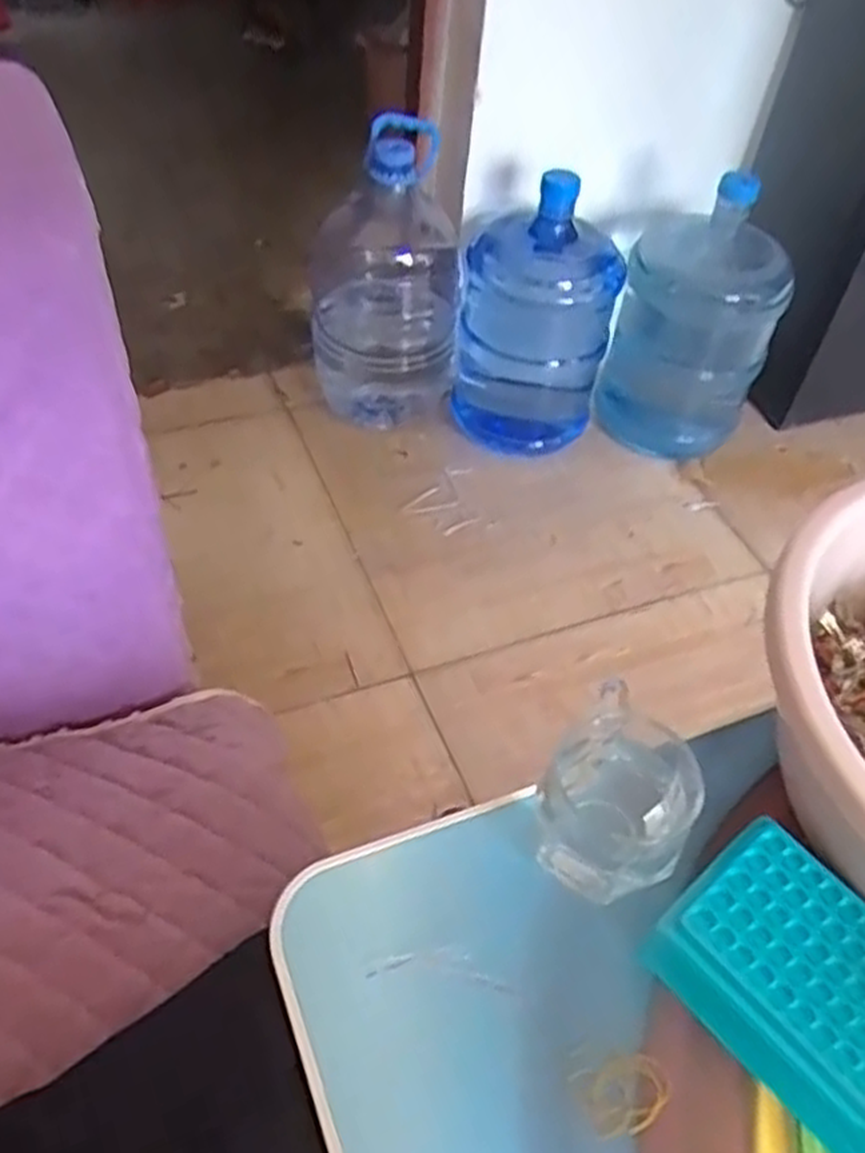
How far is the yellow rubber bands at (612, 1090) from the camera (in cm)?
42.6
